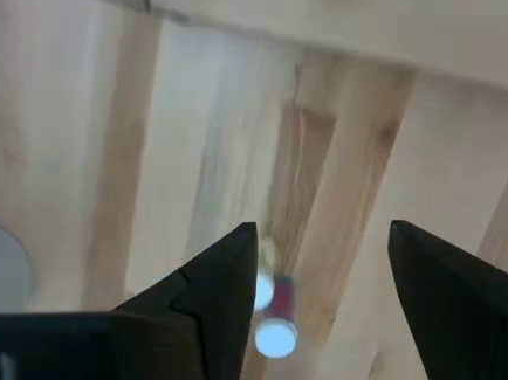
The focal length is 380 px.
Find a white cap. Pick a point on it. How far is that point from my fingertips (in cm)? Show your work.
Where the fingertips would meet: pixel (323, 239), depth ≈ 11.0 cm
White cap: pixel (275, 331), depth ≈ 24.4 cm
Ahead = object depth - fingertip depth = 24.4 - 11.0 = 13.4 cm
Right of the fingertips ≈ -1.8 cm
Down from the fingertips ≈ 8.3 cm
Straight-line distance = sqrt(ahead^2 + right^2 + down^2) = sqrt(13.4^2 + (-1.8)^2 + 8.3^2) = 15.9 cm
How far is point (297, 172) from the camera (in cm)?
27.7
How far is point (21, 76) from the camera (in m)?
0.270
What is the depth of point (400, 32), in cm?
20.5
